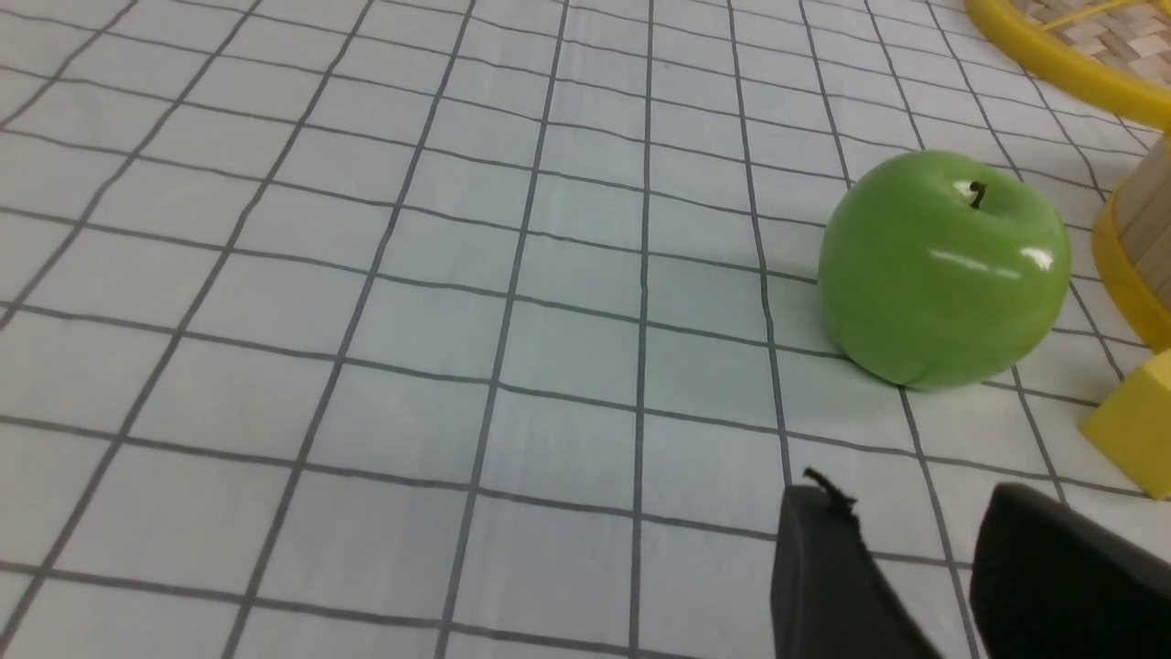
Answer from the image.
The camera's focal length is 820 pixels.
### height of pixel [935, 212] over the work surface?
About 7 centimeters.

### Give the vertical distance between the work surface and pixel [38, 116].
About 0 centimeters.

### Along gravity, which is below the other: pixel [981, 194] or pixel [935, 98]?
Pixel [935, 98].

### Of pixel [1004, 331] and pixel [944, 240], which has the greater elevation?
Pixel [944, 240].

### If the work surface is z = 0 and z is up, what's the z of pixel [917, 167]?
About 7 centimeters.

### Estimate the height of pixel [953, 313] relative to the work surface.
About 5 centimeters.

